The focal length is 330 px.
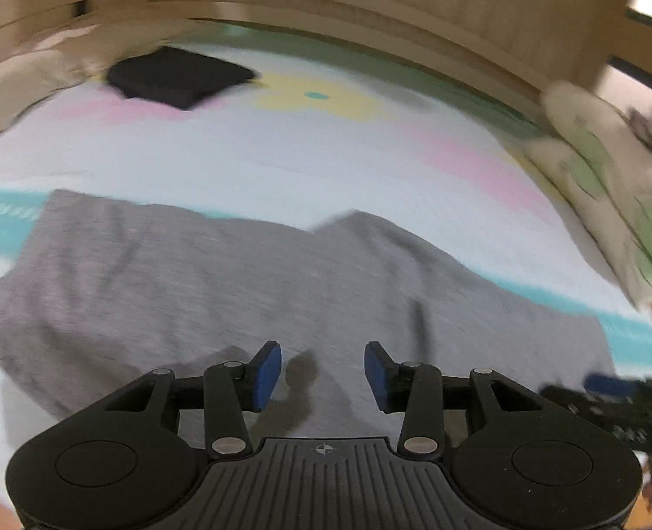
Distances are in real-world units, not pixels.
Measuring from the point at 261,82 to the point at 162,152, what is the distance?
1.181 feet

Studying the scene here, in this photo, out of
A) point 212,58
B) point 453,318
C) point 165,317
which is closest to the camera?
point 165,317

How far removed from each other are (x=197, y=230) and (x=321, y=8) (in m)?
1.148

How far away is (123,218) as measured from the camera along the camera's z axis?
218 millimetres

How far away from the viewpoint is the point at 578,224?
548 mm

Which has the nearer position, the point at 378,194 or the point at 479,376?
the point at 479,376

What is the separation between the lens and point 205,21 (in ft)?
3.013

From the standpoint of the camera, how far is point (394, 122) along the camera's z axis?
0.597m

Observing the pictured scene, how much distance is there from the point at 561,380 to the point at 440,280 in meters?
0.165

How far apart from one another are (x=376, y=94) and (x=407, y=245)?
594 millimetres

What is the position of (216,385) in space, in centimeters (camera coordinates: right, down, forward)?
(-3.2, 3.4, 8.5)

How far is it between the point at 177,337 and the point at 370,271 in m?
0.154

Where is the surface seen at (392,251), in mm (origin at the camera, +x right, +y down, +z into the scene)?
(59, -12, 283)

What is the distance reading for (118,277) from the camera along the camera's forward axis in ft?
0.625

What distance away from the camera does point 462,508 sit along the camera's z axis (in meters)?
0.040

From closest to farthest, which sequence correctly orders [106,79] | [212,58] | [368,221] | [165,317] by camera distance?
[165,317] < [368,221] < [106,79] < [212,58]

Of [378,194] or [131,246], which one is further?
[378,194]

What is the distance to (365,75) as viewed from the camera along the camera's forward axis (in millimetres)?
844

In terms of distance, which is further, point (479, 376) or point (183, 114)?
point (183, 114)

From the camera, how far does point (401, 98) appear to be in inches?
29.94

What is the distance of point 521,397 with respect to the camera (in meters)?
0.075

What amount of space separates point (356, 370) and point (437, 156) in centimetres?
45.1

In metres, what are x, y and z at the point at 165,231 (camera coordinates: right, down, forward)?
(-0.124, -0.027, 0.228)
